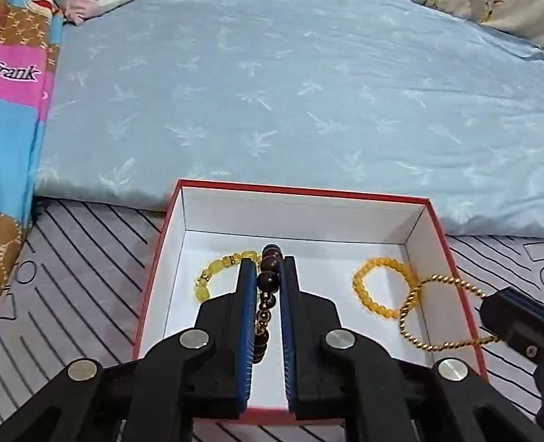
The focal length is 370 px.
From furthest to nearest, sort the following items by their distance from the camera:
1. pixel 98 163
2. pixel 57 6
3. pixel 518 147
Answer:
pixel 57 6, pixel 518 147, pixel 98 163

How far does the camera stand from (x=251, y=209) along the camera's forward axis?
327 millimetres

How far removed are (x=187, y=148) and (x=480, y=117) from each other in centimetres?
46.9

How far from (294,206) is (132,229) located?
158mm

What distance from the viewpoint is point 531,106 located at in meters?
0.612

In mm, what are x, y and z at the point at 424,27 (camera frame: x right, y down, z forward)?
(405, -494, 800)

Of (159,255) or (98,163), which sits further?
(98,163)

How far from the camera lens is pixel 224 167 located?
36.2 centimetres

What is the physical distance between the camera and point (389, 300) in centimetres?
31.8

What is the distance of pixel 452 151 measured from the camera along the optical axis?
0.437 m

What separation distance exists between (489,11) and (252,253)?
1.099 m

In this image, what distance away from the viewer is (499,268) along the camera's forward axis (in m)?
0.349

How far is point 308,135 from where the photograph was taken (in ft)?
1.371

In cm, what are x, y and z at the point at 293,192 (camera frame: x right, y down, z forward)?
(1.9, -2.4, 31.4)

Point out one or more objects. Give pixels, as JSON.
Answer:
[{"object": "gold chain", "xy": [439, 311]}]

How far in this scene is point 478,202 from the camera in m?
0.370

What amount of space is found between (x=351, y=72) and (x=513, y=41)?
0.752m

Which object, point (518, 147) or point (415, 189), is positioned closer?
point (415, 189)
